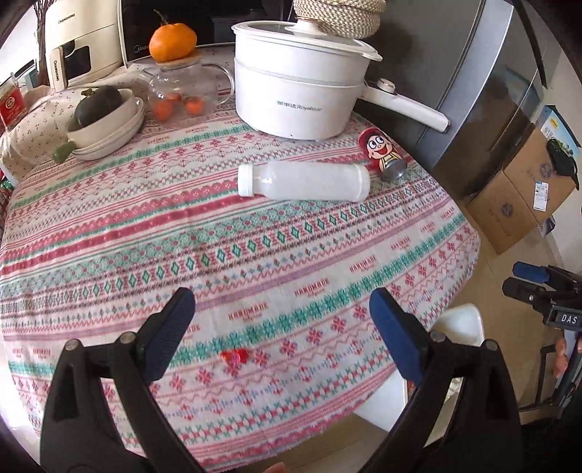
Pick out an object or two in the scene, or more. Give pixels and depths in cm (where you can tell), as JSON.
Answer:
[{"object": "small red scrap", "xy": [234, 356], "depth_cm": 17.9}, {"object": "red cartoon can", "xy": [382, 155], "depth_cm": 30.7}, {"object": "glass teapot", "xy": [181, 87]}, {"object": "white bin", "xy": [462, 320], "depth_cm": 30.7}, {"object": "white plastic bottle", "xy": [303, 181], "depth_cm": 25.8}, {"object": "white electric pot", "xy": [298, 95], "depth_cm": 26.7}]

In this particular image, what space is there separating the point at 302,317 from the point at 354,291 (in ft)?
0.218

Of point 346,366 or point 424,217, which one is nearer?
point 346,366

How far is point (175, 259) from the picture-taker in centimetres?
22.2

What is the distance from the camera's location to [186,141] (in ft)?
1.066

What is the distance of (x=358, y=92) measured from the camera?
303mm

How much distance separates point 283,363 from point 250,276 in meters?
0.095

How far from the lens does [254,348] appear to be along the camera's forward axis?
0.187 m

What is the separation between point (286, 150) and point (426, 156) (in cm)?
35.3

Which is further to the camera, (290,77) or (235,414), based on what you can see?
(290,77)

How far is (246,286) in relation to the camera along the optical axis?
22.0 cm

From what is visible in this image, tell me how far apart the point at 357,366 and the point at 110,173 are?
16.77 inches

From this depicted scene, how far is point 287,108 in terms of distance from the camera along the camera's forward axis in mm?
289

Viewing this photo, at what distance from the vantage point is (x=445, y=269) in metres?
0.254

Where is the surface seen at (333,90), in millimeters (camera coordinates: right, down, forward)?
(72, -194, 263)

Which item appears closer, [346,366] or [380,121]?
[346,366]

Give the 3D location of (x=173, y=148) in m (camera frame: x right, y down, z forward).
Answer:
(-0.175, -0.130, 0.313)

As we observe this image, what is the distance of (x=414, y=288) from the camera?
23.8 centimetres
